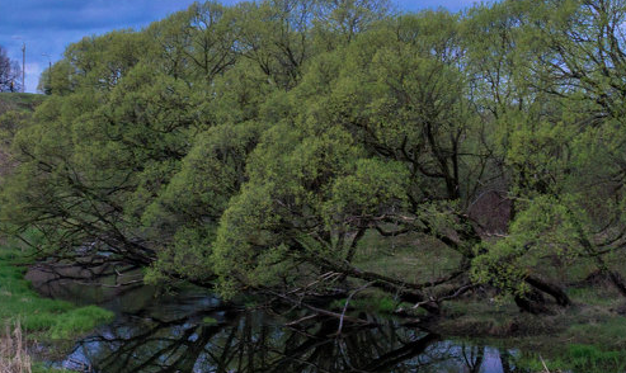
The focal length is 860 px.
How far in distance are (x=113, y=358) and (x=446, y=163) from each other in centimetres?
915

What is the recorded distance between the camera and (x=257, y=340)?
22383 millimetres

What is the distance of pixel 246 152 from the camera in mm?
21819

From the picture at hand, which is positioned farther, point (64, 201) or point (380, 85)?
point (64, 201)

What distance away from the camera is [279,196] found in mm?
19621

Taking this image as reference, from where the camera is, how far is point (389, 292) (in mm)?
24241

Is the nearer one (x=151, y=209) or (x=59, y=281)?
(x=151, y=209)

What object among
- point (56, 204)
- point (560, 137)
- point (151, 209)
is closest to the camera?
point (560, 137)

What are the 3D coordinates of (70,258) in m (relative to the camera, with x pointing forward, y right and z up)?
(28.51, -8.28, -2.45)

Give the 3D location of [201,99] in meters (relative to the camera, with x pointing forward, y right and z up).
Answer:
(24.55, -3.26, 2.52)

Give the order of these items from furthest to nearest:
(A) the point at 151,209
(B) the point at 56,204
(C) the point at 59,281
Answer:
(C) the point at 59,281 → (B) the point at 56,204 → (A) the point at 151,209

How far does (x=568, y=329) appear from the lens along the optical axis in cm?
2150

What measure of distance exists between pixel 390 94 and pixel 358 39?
2.76 m

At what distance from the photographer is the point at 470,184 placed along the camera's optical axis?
22201 mm

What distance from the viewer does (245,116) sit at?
78.9ft

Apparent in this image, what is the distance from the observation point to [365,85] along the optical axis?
20129mm

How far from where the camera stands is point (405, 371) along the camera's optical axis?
19.3 meters

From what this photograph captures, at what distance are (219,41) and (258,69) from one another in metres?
2.74

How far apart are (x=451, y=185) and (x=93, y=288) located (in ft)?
49.8

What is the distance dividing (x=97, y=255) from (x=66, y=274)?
2.24 metres

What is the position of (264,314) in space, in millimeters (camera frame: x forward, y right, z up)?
(26191, -1520, -3873)

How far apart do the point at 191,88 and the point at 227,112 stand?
9.30ft
